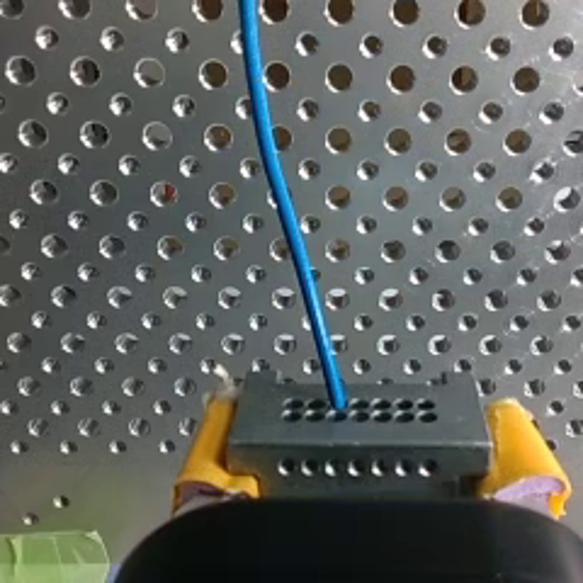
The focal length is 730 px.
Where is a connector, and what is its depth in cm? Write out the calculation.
Location: (358, 436)
Edges: (229, 436), (487, 436)
Size in pixels = 487 - 229 = 258 px
True size ≈ 4.0 cm
Depth = focal length × true size / size in pixels = 730 × 4.0 / 258 = 11.3 cm
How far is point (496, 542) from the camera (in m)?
0.08
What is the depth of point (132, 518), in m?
0.32
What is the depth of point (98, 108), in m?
0.24
